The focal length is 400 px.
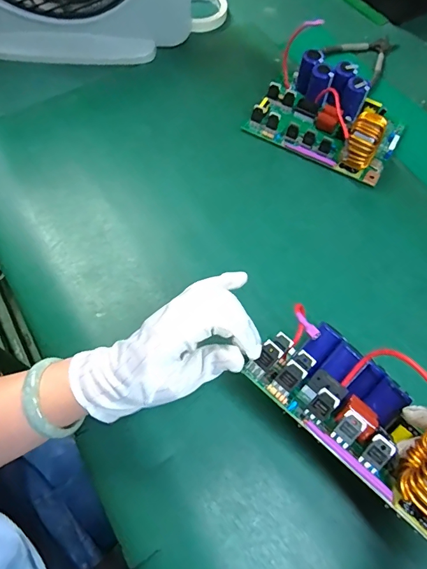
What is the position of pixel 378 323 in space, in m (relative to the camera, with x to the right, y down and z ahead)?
(0.186, 0.044, 0.453)

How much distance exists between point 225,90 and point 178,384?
0.47 metres

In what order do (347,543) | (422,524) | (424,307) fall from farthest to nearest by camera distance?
(424,307)
(347,543)
(422,524)

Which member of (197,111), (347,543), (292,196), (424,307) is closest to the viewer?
(347,543)

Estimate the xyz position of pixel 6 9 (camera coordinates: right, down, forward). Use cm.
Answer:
(-29.9, -39.7, 57.9)

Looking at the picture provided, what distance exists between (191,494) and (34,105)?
1.802ft

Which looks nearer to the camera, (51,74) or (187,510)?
(187,510)

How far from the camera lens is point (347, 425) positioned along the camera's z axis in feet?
0.95

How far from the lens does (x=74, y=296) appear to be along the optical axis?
1.452 feet

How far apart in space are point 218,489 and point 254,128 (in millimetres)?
445

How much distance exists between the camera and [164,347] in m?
0.30

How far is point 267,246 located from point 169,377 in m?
0.24

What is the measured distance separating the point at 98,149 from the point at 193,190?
14.4 cm

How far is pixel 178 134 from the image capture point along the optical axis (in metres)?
0.56

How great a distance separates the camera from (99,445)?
1.258 feet

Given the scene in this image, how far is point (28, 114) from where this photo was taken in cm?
56.7

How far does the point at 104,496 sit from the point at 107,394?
12.0cm

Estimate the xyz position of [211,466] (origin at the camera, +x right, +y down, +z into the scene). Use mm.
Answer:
(-2, 171, 376)

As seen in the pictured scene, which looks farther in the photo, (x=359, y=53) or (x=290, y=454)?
(x=359, y=53)

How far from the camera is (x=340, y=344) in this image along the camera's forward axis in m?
0.37

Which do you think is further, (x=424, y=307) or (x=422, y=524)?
(x=424, y=307)

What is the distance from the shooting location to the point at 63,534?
1.419 feet

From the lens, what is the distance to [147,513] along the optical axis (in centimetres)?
36.0
